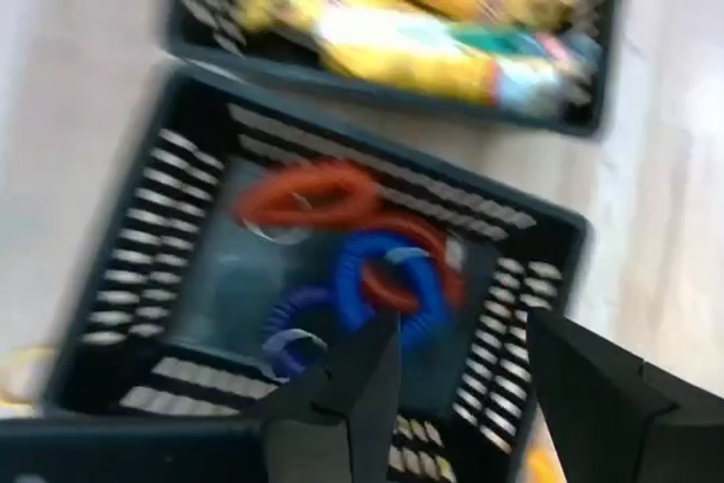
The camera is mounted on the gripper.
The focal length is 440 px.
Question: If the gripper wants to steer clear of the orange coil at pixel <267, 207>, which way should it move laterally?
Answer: right

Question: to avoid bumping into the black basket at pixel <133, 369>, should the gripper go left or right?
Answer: right

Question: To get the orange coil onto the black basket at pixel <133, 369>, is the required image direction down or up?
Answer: down

